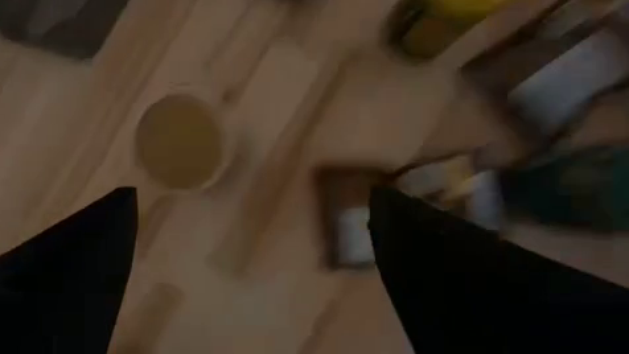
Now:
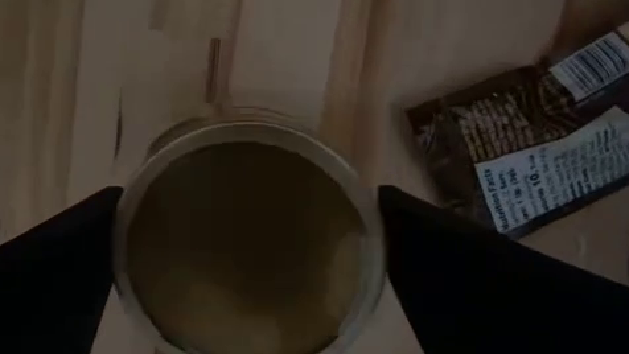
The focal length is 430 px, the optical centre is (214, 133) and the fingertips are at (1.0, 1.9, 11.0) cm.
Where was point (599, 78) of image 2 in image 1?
[419, 189]
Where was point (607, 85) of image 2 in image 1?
[422, 194]
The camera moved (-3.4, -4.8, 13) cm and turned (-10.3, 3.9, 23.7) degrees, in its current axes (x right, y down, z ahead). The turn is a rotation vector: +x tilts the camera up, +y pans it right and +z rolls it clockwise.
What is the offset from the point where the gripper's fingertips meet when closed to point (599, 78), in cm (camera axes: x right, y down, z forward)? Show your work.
In image 1: (419, 189)
Lens distortion: small
Without the rotation = (419, 189) rotated by (10.3, -3.9, -23.7) degrees = (376, 34)
Parallax in x = 376 - 599 = -223 px
Pixels from centre = 376 - 214 = 162 px
Depth = (focal length × move right - pixels from centre × move ahead) / parallax = (430 × (-3.4) - 162 × 13) / (-223) = (-1462 - 2106) / (-223) = -3568 / (-223) = 16.0 cm
Right of the camera ≈ 14.5 cm
Down from the camera ≈ -2.1 cm
From the fingertips = (right, down, depth) - fingertips = (14.5, -2.1, 16.0) - (1.0, 1.9, 11.0) = (13.5, -4.0, 5.0) cm
Would the fingertips close on that exact spot? no
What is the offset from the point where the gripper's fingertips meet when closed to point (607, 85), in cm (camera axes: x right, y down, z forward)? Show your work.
In image 1: (422, 194)
Lens distortion: small
Without the rotation = (422, 194) rotated by (10.3, -3.9, -23.7) degrees = (380, 37)
Parallax in x = 380 - 607 = -227 px
Pixels from centre = 380 - 214 = 166 px
Depth = (focal length × move right - pixels from centre × move ahead) / parallax = (430 × (-3.4) - 166 × 13) / (-227) = (-1462 - 2158) / (-227) = -3620 / (-227) = 15.9 cm
Right of the camera ≈ 14.7 cm
Down from the camera ≈ -1.8 cm
From the fingertips = (right, down, depth) - fingertips = (14.7, -1.8, 15.9) - (1.0, 1.9, 11.0) = (13.7, -3.7, 4.9) cm
Would the fingertips close on that exact spot? no
